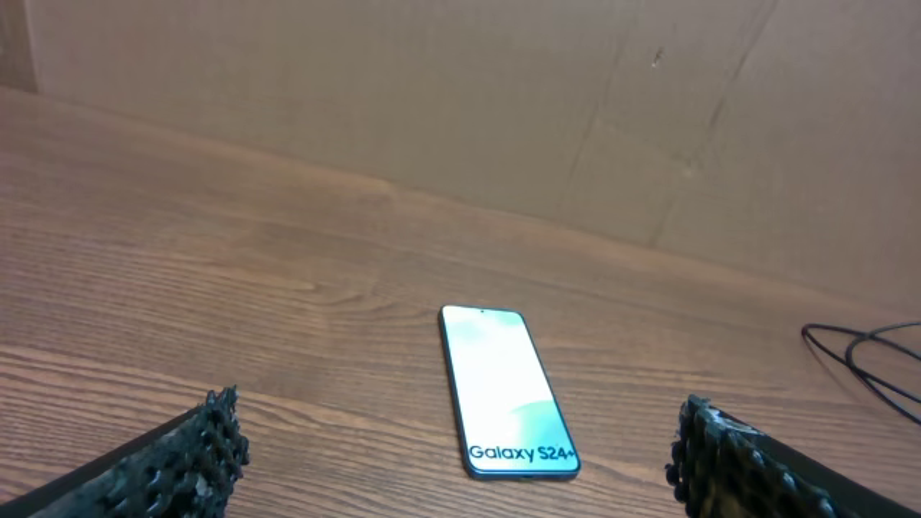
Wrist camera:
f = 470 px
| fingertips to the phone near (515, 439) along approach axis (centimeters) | 15 |
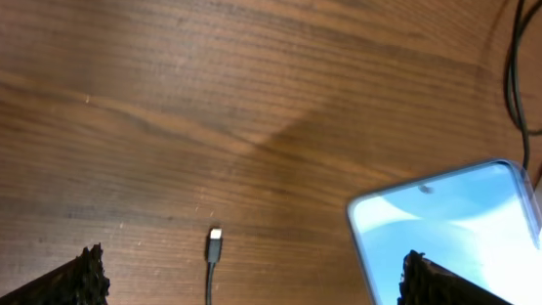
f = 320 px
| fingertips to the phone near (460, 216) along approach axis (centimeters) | 23 |
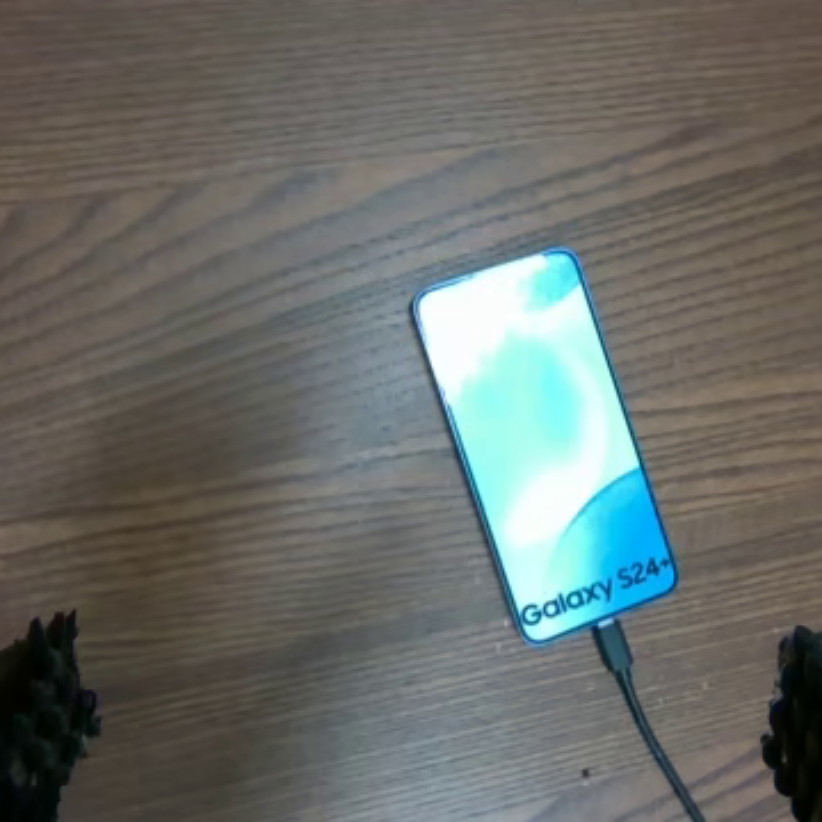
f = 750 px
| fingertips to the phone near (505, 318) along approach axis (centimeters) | 23 |
